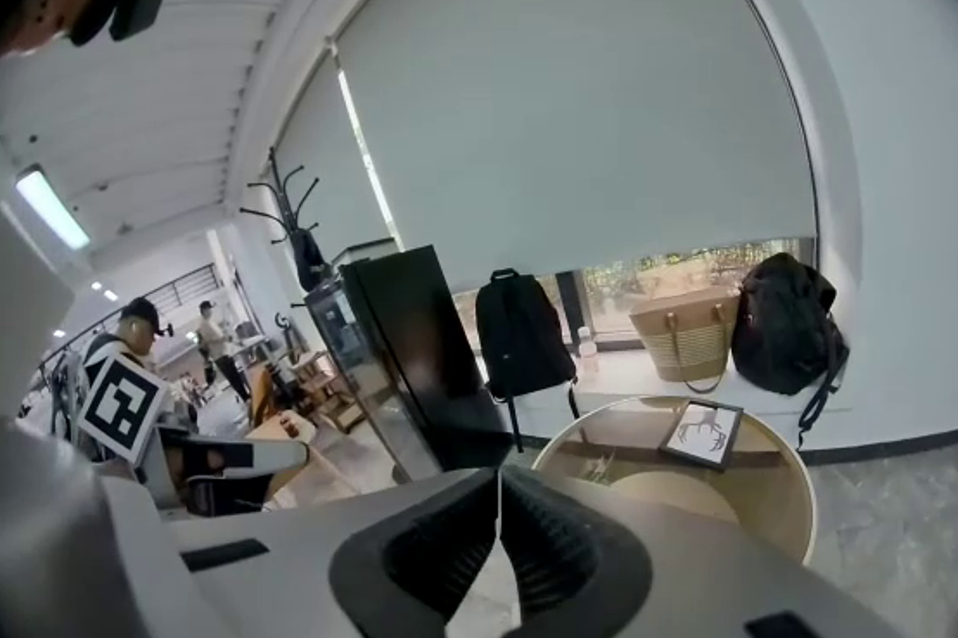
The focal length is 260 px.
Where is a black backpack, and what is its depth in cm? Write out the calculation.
Position in the image: (517, 334)
Endpoints: (487, 367), (562, 342)
Apparent size = sqrt((562 - 487)**2 + (367 - 342)**2) = 79 px
Actual size ~ 33.5 cm
Depth = focal length * actual size / apparent size = 260 * 33.5 / 79 = 110.3 cm
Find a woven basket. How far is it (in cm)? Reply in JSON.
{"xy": [692, 341], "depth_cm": 74.5}
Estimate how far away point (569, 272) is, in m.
1.088
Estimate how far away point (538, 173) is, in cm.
92.9
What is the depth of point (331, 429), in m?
2.288
